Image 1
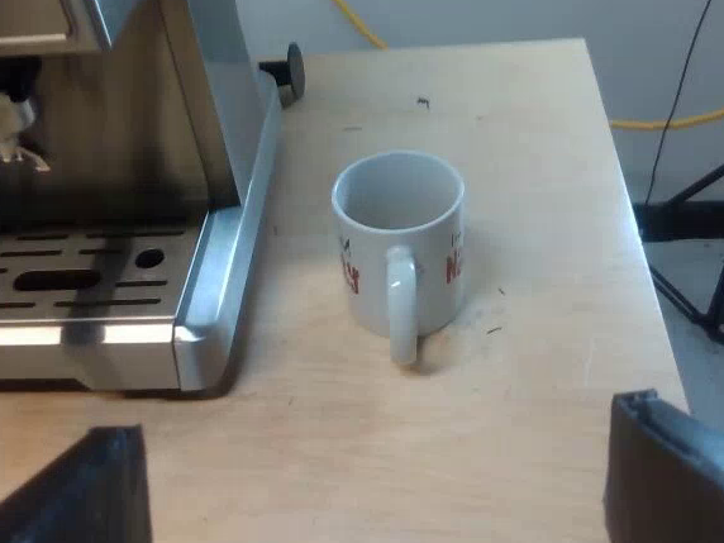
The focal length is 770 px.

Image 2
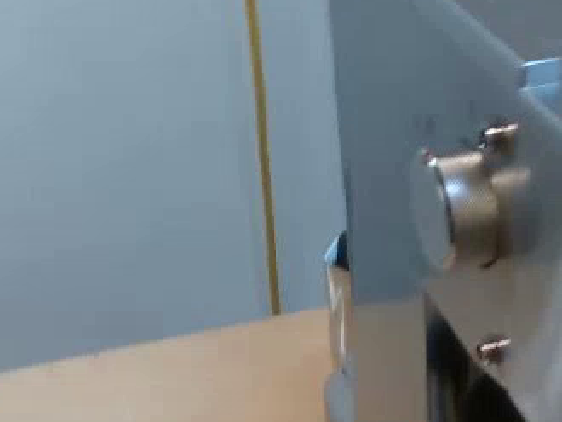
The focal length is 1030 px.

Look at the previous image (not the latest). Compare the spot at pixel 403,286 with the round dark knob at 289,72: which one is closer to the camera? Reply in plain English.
Looks like the spot at pixel 403,286.
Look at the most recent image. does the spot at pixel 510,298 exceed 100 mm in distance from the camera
yes
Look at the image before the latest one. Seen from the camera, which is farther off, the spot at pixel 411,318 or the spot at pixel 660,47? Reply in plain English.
The spot at pixel 660,47 is further.
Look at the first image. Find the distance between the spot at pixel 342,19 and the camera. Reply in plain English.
It's roughly 1210 mm from the lens.
